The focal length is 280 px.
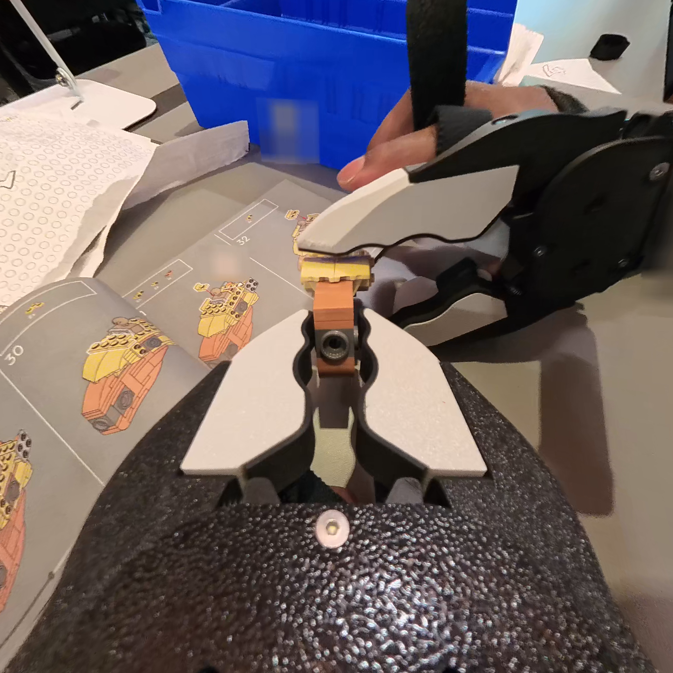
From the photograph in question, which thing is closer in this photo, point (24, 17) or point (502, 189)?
point (502, 189)

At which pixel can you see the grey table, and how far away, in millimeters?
[619,364], 182 millimeters

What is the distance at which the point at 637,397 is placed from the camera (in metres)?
0.17

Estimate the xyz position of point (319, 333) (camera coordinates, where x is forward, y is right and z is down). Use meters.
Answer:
(0.115, -0.007, -0.001)

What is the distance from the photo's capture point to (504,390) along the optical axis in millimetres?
174

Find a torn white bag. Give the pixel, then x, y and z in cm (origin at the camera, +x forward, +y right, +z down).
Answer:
(54, 189), at (21.5, -21.5, -11.2)

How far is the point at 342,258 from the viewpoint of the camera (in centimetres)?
13.3

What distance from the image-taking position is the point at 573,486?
14.9 centimetres

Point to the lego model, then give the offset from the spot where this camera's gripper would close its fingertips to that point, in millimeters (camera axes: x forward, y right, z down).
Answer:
(333, 320), offset (-31, -1, 4)

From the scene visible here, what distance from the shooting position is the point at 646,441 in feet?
0.52

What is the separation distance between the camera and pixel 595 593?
45 mm

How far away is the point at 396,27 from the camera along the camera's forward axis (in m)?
0.32

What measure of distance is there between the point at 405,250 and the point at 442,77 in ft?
0.38

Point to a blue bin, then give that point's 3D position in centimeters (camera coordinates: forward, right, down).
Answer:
[309,73], at (21.9, -2.1, -20.4)

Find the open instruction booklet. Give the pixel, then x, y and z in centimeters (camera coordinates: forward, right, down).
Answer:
(109, 357), at (14.2, -11.4, 1.0)

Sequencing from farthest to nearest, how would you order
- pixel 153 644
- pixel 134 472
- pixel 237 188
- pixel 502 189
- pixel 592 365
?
pixel 237 188 → pixel 592 365 → pixel 502 189 → pixel 134 472 → pixel 153 644

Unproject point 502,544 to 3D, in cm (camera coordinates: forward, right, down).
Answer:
(4.8, 2.8, 3.5)

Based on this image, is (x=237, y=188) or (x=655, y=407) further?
(x=237, y=188)

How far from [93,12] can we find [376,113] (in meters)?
1.85

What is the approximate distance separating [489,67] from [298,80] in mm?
199

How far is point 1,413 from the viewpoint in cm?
14.0

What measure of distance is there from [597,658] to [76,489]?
0.568 feet
